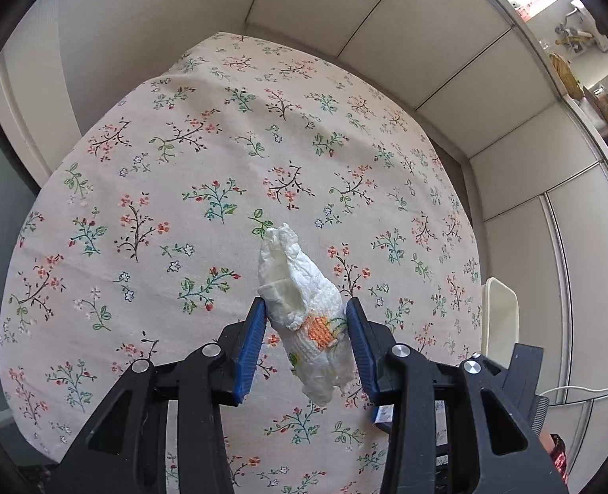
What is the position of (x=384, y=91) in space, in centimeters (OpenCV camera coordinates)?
(33.7, -65.1, 83.5)

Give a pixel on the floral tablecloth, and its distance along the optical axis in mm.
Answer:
[189,164], 208 mm

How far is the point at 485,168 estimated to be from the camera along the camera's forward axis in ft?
2.882

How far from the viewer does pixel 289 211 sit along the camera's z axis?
0.238 meters

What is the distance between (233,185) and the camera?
0.725 feet

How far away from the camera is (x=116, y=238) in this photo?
161 millimetres

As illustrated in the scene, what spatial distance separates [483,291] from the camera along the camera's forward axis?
371 mm

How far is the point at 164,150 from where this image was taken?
0.656ft

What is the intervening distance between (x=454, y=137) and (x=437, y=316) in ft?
3.395

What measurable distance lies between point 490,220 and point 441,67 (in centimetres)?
65.4

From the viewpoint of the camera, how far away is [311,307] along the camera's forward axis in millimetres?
108

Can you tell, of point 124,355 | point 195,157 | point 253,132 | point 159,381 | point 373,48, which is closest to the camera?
point 159,381

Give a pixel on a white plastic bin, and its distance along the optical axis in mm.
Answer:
(500, 319), 466 mm

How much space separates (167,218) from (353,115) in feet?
0.944

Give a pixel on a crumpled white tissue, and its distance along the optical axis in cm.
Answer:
(292, 263), 11.4 cm

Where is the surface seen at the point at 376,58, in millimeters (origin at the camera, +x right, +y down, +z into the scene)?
(273, -724, 699)

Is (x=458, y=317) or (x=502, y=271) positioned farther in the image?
(x=502, y=271)

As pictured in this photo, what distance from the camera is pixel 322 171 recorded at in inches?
10.69

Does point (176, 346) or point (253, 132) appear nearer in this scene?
point (176, 346)

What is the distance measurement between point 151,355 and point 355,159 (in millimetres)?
309
